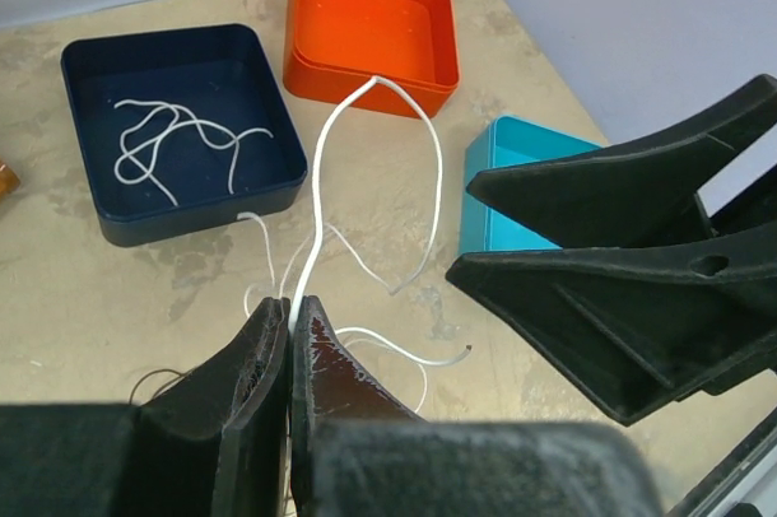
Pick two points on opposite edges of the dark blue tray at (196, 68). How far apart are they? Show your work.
Physical size ≈ 19.5 cm
Edge pixels: (163, 30), (211, 227)
Apparent size = sqrt((211 - 163)^2 + (227 - 30)^2) = 203 px
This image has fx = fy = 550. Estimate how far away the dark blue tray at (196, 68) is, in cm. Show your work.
Depth = focal length * physical size / apparent size = 550 * 19.5 / 203 = 52.8 cm
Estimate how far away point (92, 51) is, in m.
0.501
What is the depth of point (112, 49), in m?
0.509
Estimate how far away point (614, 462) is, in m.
0.031
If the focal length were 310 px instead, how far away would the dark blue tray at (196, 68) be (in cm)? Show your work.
Depth = focal length * physical size / apparent size = 310 * 19.5 / 203 = 29.8 cm
